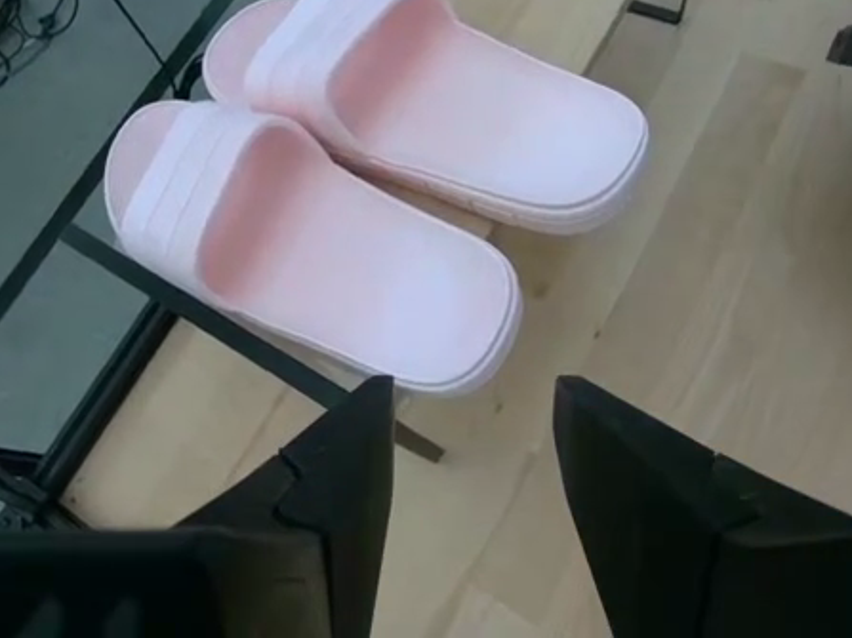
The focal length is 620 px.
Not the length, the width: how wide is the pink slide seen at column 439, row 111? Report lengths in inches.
3.5 inches

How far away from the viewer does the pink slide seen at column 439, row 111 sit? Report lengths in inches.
11.8 inches

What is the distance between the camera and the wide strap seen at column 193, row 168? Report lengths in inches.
11.3 inches

